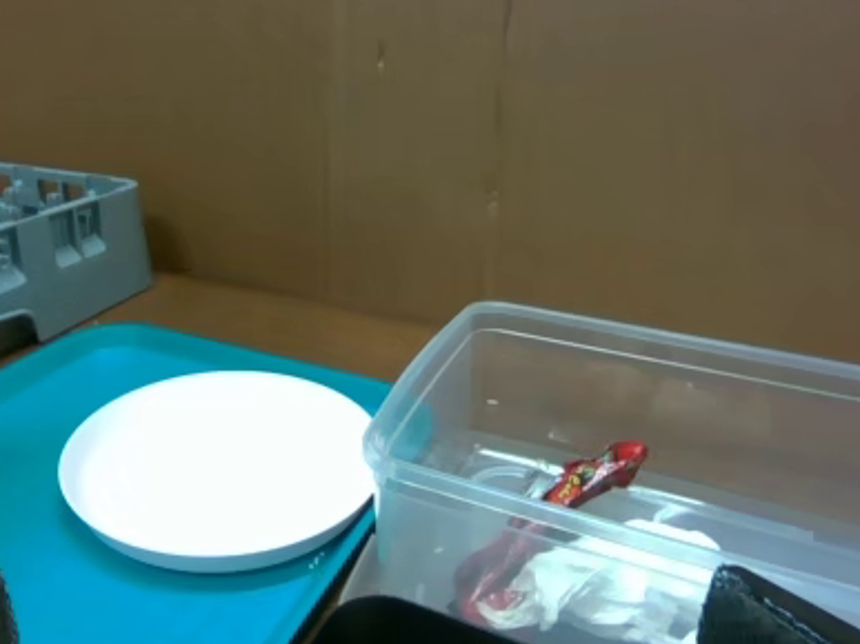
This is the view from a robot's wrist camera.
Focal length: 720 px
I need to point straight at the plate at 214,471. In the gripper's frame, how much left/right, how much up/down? The sideways and vertical offset from the gripper's axis to the plate at 214,471 is 0.084 meters left and 0.175 meters down.
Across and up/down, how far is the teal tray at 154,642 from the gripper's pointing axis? Move the gripper 0.089 meters left and 0.182 meters down.
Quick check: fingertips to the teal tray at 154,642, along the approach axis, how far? About 0.160 meters along the axis.
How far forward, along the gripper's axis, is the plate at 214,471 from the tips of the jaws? 0.280 meters or so.
